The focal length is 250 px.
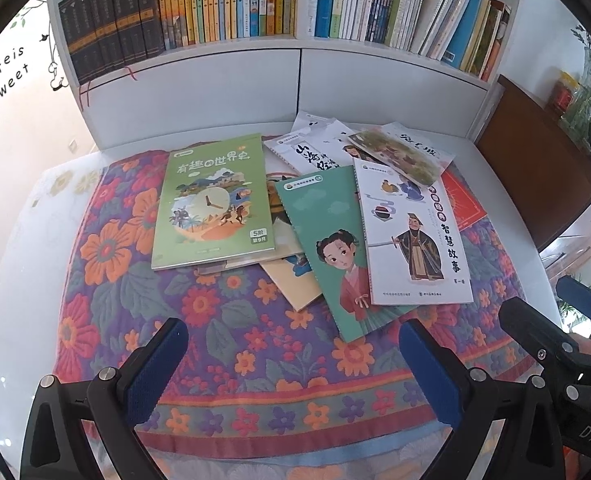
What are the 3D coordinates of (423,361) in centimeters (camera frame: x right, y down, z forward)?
(4.7, 4.4, 7.6)

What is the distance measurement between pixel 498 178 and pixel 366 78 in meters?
0.421

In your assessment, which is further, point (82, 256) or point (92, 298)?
point (82, 256)

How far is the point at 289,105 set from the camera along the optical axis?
18.73 inches

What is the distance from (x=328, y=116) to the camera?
0.507 metres

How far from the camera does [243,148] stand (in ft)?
1.256

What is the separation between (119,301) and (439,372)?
13.31 inches

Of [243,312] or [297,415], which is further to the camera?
[243,312]

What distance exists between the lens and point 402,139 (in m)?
0.463

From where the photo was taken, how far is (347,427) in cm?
20.5

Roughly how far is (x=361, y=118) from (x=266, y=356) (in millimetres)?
511

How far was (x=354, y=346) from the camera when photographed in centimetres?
25.6

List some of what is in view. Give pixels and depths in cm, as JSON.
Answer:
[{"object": "girl", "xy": [331, 261], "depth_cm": 29.1}, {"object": "flowered quilted cloth", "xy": [229, 343], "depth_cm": 25.1}, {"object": "green clock-cover book", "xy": [213, 204], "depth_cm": 32.8}]

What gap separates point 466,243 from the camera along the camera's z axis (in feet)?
1.112

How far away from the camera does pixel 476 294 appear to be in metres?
0.292

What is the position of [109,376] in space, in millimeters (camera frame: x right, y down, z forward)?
(-61, 45, 58)

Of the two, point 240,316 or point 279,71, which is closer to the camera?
point 240,316

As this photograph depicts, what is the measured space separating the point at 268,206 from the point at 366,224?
12.7cm
